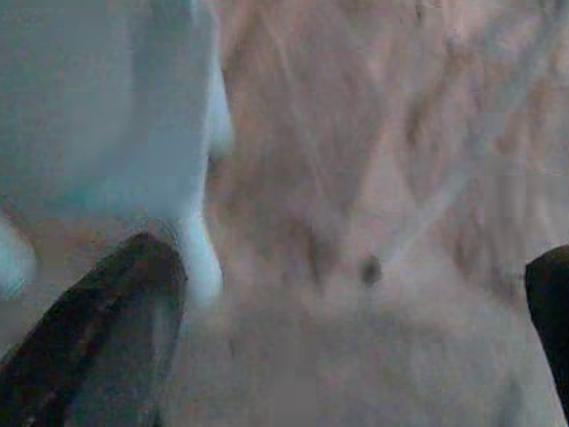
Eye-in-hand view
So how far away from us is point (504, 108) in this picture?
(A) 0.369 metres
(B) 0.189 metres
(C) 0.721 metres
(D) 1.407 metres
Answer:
C
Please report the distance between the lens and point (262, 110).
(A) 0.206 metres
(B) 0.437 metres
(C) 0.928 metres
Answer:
C
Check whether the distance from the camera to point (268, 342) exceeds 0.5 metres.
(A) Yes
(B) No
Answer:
A
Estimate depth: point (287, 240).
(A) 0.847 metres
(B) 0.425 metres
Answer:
A
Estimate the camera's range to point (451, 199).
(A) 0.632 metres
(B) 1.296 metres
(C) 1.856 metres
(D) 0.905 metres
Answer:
D
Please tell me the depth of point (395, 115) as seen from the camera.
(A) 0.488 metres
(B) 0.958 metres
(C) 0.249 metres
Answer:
B
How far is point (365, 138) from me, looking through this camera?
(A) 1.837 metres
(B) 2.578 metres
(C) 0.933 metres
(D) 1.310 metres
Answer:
C
